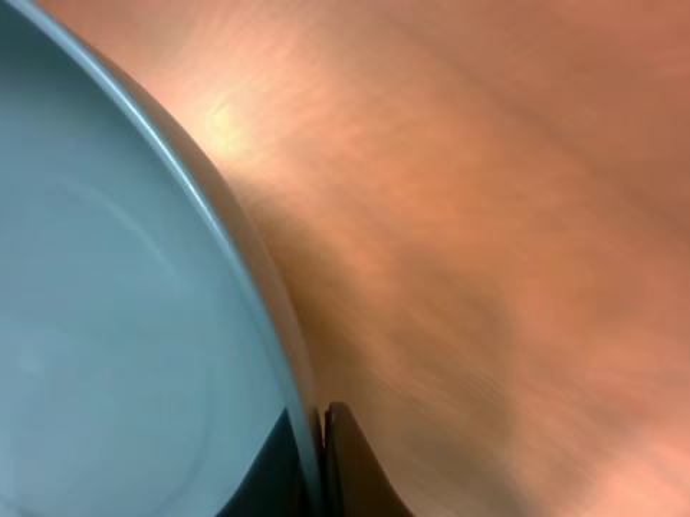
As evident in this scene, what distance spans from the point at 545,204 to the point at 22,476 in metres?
0.211

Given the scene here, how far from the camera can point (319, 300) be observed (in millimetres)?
202

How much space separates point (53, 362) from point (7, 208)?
4.1 cm

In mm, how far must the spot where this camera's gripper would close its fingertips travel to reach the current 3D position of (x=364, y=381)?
113

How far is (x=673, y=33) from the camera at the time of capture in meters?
0.205

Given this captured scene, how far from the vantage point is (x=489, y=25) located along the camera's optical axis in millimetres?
200

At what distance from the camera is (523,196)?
0.205 meters

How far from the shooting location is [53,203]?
0.354 feet

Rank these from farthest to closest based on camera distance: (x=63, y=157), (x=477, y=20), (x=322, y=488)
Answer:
(x=477, y=20) > (x=63, y=157) > (x=322, y=488)

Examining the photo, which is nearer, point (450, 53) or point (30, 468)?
point (30, 468)

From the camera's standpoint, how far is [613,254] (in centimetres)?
20.9

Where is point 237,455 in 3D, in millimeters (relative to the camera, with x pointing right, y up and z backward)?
(-25, -46, -107)

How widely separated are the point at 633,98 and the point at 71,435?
9.60 inches

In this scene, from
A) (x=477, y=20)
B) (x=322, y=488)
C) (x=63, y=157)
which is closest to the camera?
(x=322, y=488)

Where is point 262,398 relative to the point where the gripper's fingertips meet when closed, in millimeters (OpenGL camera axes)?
(-13, 2, -10)

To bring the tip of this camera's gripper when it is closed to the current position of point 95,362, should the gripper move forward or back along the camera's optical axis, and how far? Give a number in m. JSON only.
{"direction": "forward", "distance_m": 0.021}

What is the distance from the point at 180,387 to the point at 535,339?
0.514 feet

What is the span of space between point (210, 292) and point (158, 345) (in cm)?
2.0

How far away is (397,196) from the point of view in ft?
0.662

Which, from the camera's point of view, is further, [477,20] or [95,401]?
[477,20]

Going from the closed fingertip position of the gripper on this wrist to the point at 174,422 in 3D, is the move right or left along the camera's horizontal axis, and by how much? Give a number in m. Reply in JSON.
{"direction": "left", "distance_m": 0.037}

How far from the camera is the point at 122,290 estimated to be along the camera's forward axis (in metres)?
0.111

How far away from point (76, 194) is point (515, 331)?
177 millimetres

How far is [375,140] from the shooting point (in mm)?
200

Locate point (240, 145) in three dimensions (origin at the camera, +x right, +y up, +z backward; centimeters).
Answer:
(-4.4, 4.8, -19.7)

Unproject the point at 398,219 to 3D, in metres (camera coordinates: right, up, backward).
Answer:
(0.023, 0.017, -0.202)

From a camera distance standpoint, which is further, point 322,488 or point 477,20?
point 477,20
